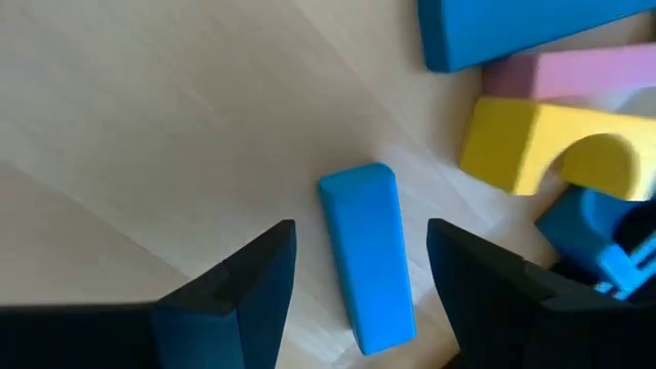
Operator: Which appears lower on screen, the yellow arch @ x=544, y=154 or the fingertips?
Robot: The fingertips are lower in the image.
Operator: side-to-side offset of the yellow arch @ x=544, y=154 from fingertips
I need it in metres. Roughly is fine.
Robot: 0.06m right, more or less.
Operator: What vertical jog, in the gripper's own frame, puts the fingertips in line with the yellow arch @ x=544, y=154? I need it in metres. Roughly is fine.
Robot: Go 0.03m up.
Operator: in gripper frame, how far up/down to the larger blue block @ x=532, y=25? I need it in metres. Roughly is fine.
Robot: Move the gripper 0.07m up.
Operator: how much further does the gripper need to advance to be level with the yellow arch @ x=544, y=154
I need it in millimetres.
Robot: 7mm or so.
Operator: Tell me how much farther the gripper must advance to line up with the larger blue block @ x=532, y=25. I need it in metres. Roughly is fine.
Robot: That'd be 0.02m.
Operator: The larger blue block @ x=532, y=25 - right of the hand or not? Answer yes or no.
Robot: yes
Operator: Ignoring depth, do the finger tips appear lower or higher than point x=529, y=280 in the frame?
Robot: The finger tips are higher in the frame.
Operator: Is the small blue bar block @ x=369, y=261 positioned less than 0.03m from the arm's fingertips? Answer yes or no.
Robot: yes
